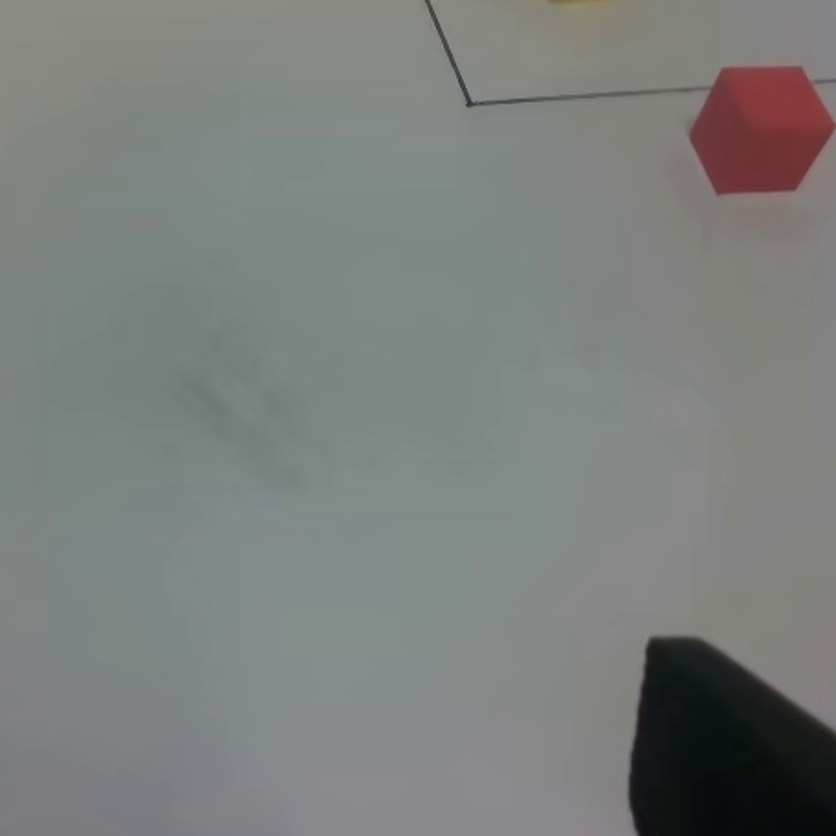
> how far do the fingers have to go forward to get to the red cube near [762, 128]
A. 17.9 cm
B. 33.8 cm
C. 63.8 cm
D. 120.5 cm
B. 33.8 cm
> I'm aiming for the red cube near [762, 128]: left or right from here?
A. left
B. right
B. right
